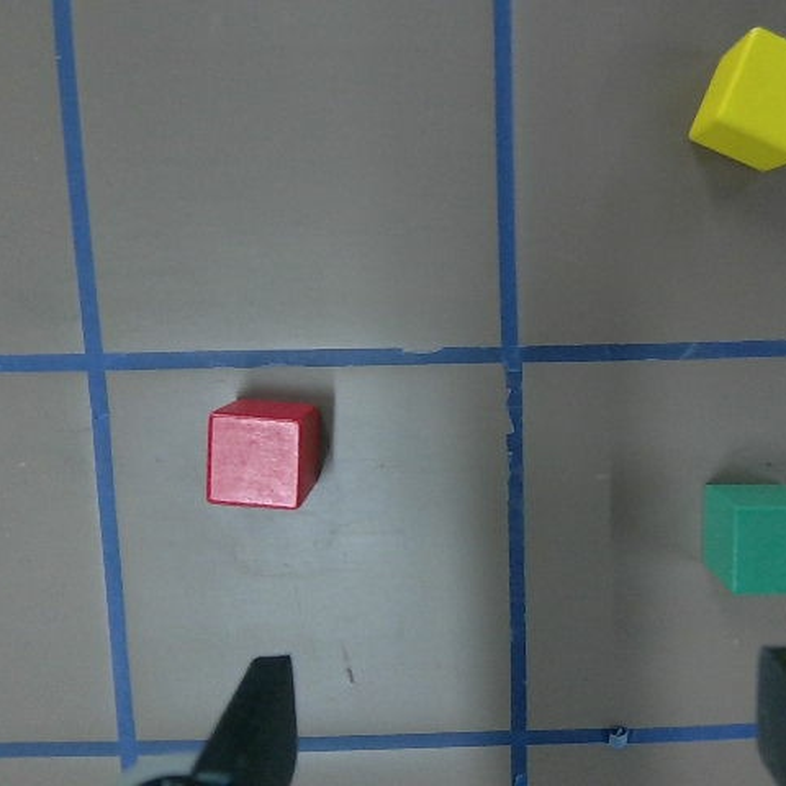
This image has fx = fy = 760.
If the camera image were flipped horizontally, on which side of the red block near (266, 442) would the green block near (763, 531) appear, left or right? Left.
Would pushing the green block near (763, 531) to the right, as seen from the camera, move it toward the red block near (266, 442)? No.
